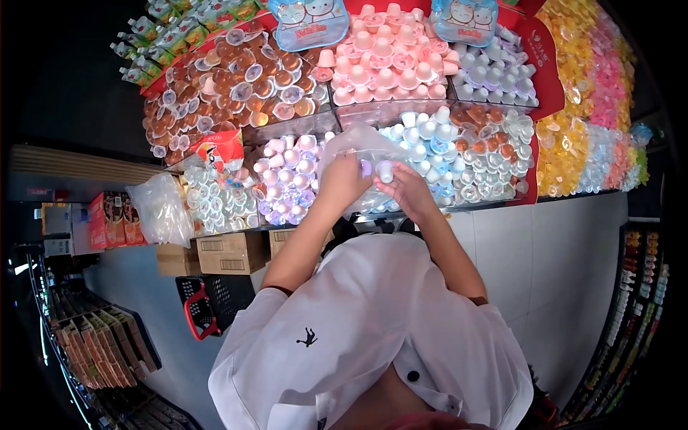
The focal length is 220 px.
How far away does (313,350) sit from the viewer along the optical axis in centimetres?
21.3

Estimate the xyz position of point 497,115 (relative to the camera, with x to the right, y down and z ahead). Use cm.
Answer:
(41.3, -25.8, 43.3)

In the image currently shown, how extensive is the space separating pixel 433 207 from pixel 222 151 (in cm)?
50.4

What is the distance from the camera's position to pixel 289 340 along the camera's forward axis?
0.746 ft

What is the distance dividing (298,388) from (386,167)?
1.369 ft

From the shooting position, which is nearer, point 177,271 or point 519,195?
point 519,195

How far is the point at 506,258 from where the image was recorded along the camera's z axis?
1390 mm

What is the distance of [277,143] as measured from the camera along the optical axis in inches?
22.42

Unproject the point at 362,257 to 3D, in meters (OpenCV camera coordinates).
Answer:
(0.037, 0.079, 0.384)

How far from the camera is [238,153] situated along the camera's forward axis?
48.1 centimetres

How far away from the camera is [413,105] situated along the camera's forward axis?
1.617 ft

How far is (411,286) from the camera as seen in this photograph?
0.997ft

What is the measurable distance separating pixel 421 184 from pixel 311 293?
28.5cm

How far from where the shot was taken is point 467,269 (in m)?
0.380

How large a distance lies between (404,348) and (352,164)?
1.091 ft

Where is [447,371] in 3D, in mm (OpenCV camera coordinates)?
(114, 170, 169)

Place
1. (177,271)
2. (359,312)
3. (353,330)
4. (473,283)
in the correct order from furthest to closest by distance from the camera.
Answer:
(177,271), (473,283), (359,312), (353,330)

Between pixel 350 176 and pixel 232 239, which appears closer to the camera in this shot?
pixel 350 176

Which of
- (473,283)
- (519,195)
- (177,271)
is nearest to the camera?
(473,283)

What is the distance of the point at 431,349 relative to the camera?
196 mm

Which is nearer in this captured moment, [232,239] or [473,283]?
[473,283]

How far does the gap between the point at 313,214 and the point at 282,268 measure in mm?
123

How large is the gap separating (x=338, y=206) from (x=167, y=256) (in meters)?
1.250
